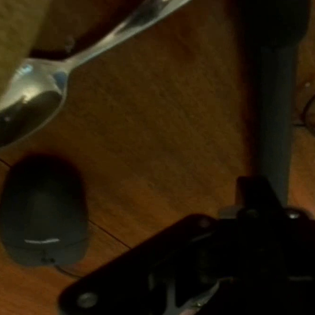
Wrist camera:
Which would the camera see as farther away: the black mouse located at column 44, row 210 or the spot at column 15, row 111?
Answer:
black mouse located at column 44, row 210
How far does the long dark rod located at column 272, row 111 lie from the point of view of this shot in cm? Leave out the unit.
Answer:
22.3
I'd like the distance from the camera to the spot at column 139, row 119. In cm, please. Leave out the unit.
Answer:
23.2
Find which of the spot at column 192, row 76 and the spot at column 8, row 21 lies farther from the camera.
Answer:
spot at column 192, row 76
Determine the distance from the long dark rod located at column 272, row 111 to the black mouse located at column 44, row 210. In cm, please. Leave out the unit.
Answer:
16.5
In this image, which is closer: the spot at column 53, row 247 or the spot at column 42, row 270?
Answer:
spot at column 53, row 247
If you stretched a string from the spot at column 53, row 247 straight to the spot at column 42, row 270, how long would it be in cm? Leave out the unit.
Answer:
8.4
